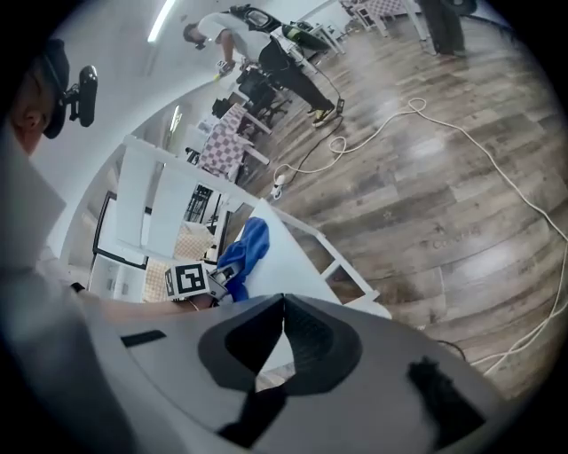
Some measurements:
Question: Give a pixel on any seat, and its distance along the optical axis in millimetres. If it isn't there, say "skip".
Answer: (288, 257), 260 mm

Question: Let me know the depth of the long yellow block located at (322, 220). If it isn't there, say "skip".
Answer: skip

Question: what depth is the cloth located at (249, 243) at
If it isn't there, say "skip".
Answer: 325 mm.

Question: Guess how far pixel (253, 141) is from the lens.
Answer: 2694 mm.

